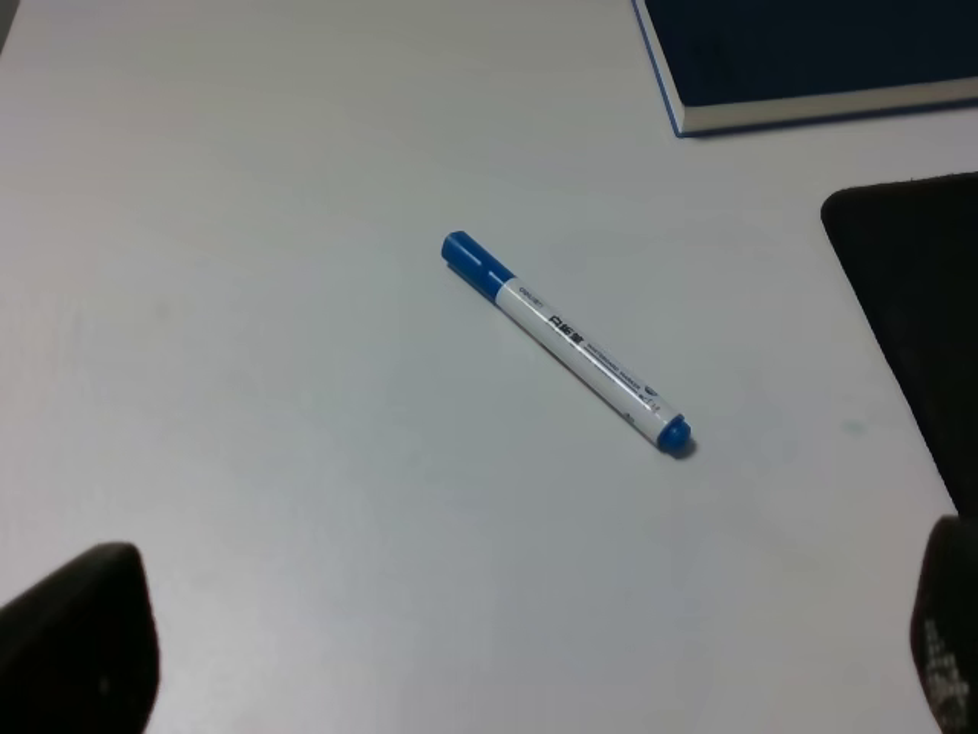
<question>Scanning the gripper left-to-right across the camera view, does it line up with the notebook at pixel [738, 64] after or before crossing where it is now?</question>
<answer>after</answer>
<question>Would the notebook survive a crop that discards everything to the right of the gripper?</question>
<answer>no</answer>
